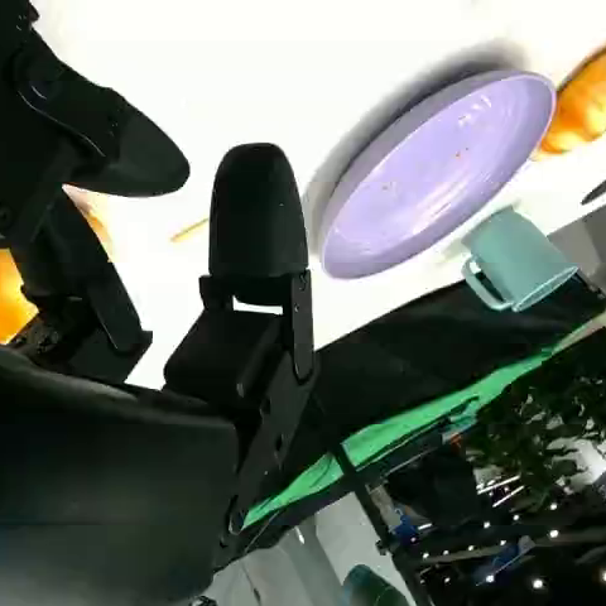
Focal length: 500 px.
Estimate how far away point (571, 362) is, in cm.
347.9
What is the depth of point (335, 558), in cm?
175.5
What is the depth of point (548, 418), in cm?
360.7
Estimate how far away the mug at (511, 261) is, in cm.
52.2
